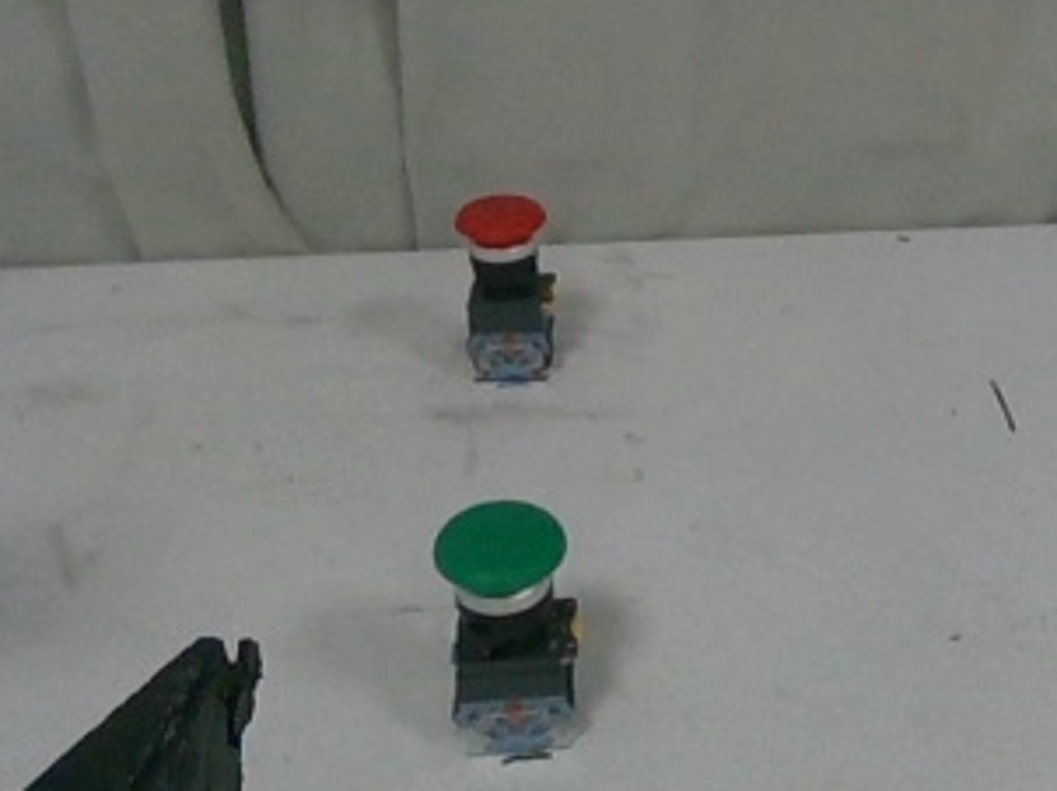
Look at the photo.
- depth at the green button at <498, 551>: 394 millimeters
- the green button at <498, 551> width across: 37 millimeters
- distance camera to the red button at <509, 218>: 579 millimeters
